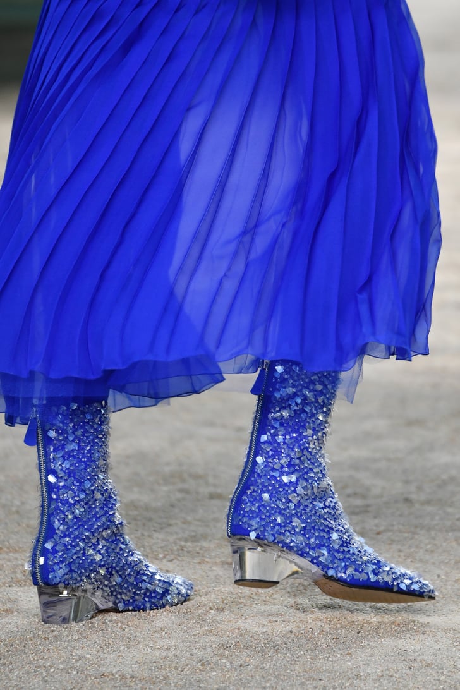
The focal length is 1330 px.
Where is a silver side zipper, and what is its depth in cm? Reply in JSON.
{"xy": [249, 450], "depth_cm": 175.9}
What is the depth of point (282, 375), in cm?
172.0
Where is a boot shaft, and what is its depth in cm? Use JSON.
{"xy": [72, 490], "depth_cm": 171.6}
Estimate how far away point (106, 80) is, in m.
1.706
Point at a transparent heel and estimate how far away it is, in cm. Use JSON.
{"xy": [68, 605], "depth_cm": 172.8}
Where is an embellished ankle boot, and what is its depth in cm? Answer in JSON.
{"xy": [302, 501], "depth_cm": 173.8}
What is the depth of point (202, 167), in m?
1.670
